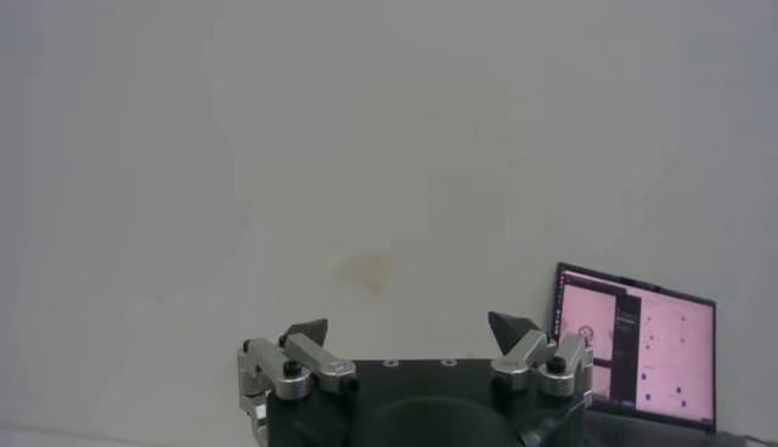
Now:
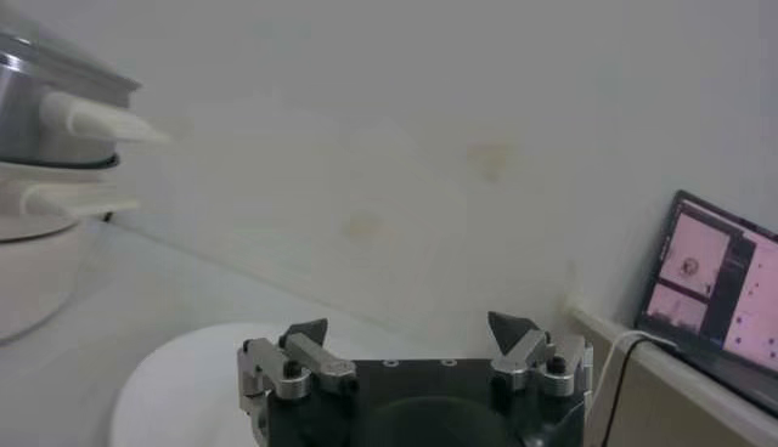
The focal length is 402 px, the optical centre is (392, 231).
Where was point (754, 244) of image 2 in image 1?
[639, 299]
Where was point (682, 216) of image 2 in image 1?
[567, 287]
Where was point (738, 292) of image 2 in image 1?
[636, 348]
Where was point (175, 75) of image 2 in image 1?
[28, 248]
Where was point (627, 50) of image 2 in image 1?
[477, 147]
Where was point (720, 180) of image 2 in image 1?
[592, 246]
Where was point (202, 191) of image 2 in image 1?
[68, 362]
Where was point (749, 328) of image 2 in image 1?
[655, 382]
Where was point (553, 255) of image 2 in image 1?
[453, 350]
